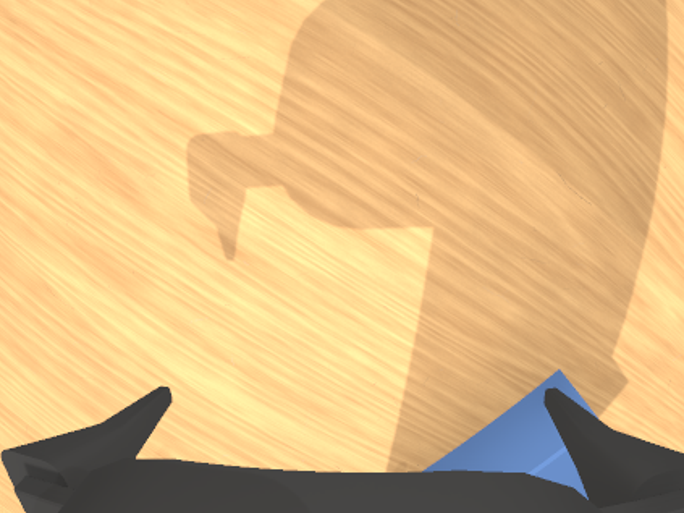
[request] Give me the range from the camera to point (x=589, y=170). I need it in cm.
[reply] Around 15 centimeters
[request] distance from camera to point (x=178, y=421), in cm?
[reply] Around 19 centimeters
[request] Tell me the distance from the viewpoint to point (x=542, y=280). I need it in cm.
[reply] Around 17 centimeters
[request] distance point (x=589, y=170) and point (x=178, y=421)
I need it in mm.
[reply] Around 210 millimeters
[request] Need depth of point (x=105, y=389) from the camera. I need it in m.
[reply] Around 0.19 meters
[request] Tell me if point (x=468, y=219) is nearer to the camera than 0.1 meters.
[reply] No
